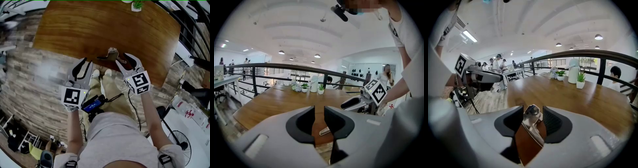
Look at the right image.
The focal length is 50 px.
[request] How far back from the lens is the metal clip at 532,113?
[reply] Around 143 mm.
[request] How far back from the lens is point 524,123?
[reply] Around 129 mm.
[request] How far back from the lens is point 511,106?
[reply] Around 220 mm.
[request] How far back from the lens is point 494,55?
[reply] Around 2906 mm.
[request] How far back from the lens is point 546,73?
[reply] Around 722 mm.
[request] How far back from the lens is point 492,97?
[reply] Around 1637 mm.
